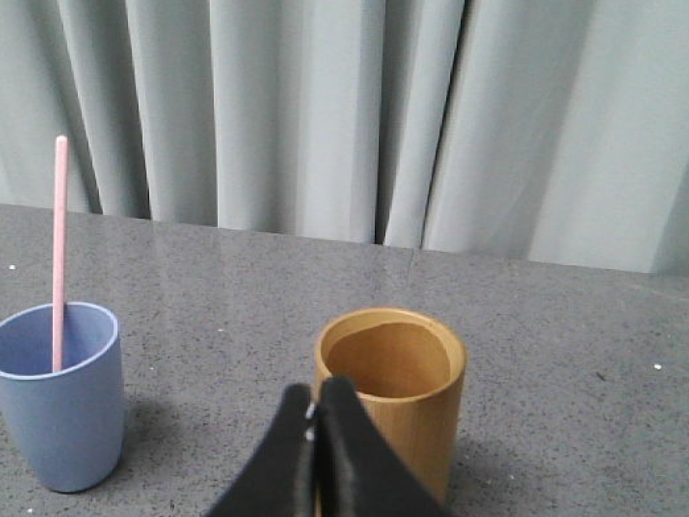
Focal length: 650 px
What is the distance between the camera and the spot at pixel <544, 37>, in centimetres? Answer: Roughly 63.1 centimetres.
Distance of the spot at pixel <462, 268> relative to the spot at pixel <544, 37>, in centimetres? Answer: Roughly 23.8 centimetres.
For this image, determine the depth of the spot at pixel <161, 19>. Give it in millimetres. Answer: Roughly 677 millimetres.
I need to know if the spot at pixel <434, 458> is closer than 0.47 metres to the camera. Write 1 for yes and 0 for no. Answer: 1
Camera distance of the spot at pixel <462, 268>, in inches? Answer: Roughly 27.2 inches.
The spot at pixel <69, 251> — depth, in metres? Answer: Roughly 0.696 metres.
